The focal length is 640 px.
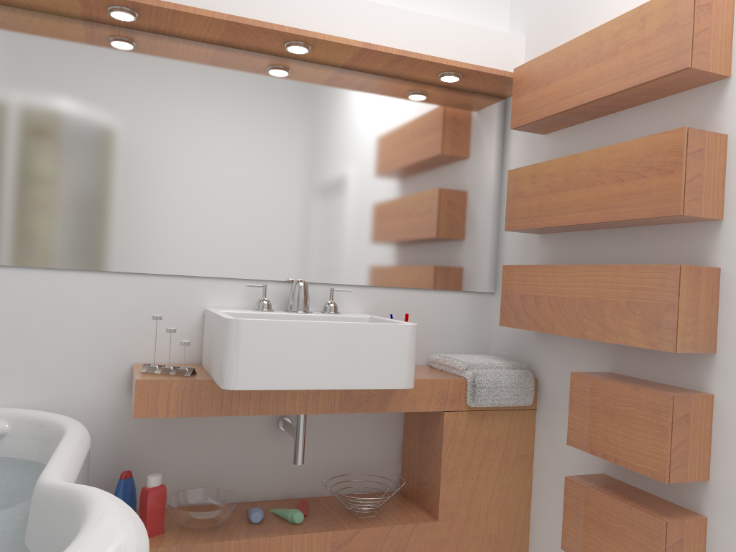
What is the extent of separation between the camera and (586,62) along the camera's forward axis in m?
2.16

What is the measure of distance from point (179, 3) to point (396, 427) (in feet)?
6.10

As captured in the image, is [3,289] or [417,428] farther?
[417,428]

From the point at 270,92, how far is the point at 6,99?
923 mm

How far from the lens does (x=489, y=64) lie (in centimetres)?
272

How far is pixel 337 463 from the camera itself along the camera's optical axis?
2.64 meters

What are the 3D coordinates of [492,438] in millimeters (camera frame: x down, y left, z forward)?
(637, -488, 2493)

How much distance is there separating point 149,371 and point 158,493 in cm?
41

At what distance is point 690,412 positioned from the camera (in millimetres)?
1783

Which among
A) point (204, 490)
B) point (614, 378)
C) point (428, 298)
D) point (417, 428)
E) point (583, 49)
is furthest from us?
point (428, 298)

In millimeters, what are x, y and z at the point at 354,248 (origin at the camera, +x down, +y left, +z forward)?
(-115, 55, 2645)

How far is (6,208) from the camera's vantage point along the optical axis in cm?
218

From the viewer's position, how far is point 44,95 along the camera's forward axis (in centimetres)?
222

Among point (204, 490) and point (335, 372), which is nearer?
point (335, 372)

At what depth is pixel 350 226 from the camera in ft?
8.65

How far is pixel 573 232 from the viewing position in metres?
2.41

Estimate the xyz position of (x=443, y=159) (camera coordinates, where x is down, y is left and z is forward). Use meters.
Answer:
(-0.51, -0.33, 2.79)

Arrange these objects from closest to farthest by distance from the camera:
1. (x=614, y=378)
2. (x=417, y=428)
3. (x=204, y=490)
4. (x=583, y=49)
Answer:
(x=614, y=378)
(x=583, y=49)
(x=204, y=490)
(x=417, y=428)

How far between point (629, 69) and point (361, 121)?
3.54 ft

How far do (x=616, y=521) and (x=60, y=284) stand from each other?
199cm

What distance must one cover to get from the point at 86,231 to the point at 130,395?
62 cm

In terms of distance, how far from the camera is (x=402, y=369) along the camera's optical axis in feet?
7.02

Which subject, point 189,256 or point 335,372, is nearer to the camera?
point 335,372
